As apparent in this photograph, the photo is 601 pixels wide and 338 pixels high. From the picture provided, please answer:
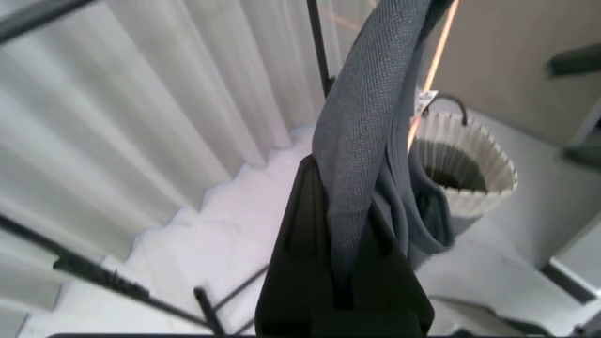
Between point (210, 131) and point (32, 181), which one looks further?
point (210, 131)

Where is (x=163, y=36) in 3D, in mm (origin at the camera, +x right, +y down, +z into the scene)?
(-458, -459, 1031)

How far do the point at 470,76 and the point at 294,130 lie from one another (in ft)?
3.053

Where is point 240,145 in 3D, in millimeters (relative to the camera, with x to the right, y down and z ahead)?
(-288, -129, 1538)

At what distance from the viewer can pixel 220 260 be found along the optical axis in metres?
1.360

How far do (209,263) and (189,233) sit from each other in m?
0.212

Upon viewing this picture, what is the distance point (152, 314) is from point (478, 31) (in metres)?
1.865

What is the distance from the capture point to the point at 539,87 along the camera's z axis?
1.267 metres

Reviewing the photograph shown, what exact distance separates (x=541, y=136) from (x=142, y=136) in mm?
1733

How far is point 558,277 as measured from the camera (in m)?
1.036

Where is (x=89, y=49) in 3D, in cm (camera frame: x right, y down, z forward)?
(-64.5, -37.7, 93.2)

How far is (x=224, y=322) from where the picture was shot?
118.8 centimetres

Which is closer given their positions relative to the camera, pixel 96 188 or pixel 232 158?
pixel 96 188

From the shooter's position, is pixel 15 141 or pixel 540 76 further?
pixel 540 76

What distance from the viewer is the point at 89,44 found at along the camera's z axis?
3.031 ft

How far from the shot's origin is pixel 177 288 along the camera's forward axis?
1319mm

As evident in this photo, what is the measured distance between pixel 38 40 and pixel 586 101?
1.880m

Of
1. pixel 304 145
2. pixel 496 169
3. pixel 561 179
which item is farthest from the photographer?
pixel 304 145

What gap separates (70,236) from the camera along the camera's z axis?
47.56 inches

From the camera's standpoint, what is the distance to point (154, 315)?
1.259 meters

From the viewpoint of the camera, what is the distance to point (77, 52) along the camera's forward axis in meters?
0.913

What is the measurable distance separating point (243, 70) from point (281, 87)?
0.758 ft

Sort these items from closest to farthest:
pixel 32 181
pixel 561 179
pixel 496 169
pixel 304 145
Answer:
pixel 496 169, pixel 32 181, pixel 561 179, pixel 304 145
